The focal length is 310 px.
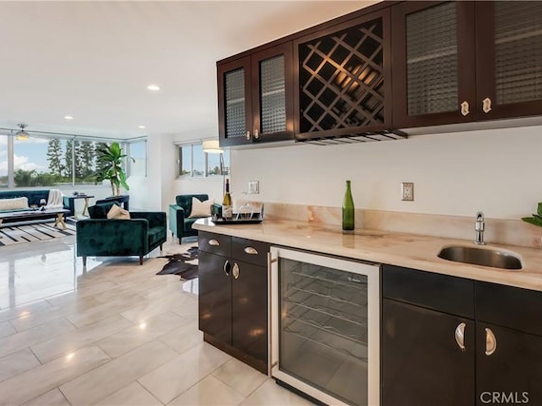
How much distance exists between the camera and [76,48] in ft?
9.29

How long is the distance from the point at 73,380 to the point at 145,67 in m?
2.90

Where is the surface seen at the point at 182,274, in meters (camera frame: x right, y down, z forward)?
(-1.15, 0.92, 4.04)

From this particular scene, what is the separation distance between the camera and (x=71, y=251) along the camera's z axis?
208 inches

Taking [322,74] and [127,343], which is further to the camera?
[127,343]

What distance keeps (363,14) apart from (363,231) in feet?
4.27

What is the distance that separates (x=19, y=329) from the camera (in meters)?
2.62

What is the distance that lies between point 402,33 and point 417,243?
1.13m

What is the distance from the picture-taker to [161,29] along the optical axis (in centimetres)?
245

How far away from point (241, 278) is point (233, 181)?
45.9 inches

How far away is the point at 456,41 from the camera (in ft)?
4.93

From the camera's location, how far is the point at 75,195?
8.73 metres

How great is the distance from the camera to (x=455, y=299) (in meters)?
1.30

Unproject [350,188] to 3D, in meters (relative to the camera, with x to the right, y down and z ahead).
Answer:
(0.54, -0.10, 2.13)

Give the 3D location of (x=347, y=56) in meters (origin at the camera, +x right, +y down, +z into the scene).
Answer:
(0.46, -0.88, 1.86)

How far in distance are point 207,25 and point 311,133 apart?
121 cm

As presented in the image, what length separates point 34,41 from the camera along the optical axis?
2.71 metres

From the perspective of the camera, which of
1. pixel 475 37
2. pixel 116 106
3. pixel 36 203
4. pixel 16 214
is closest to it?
pixel 475 37

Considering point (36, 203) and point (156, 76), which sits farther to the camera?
point (36, 203)

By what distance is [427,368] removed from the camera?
1.39 m

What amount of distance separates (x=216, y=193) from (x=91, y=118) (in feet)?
9.68

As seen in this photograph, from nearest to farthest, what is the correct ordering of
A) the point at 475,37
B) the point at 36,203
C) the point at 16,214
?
the point at 475,37 < the point at 16,214 < the point at 36,203

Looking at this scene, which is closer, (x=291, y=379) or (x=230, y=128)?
(x=291, y=379)
